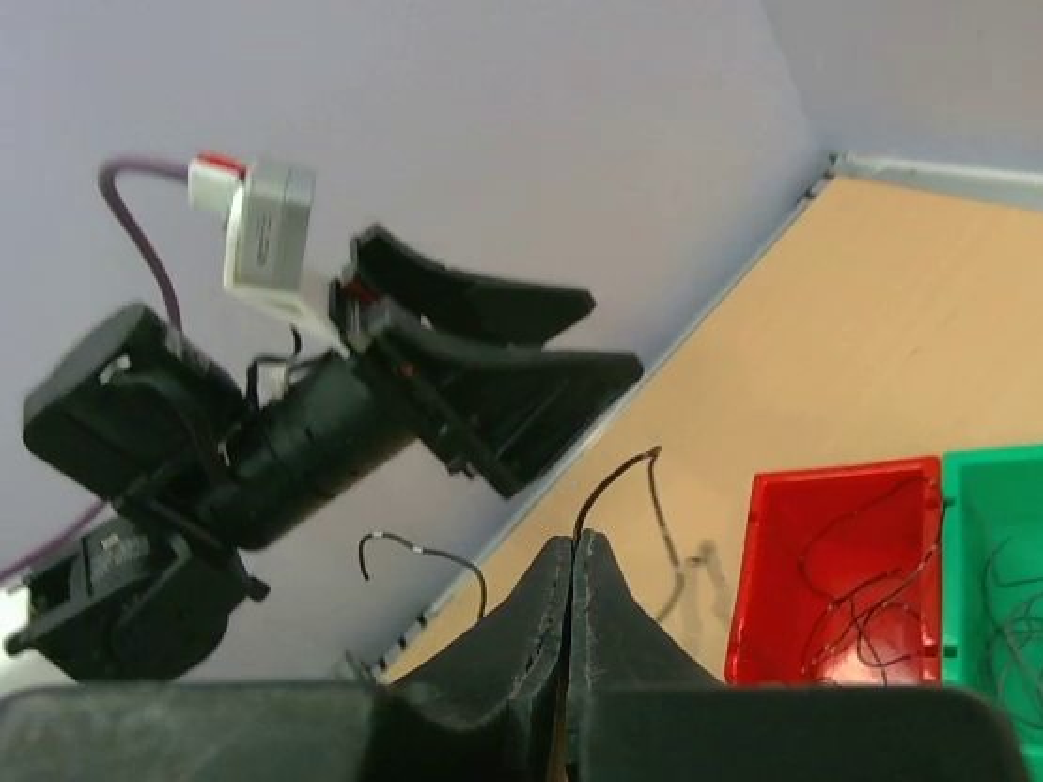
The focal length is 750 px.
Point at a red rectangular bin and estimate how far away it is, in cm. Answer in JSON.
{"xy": [837, 606], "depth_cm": 49.9}
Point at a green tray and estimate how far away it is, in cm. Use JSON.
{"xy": [1038, 497], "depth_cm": 42.9}
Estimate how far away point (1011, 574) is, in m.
0.449
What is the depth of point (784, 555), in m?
0.508
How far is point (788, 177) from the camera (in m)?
0.784
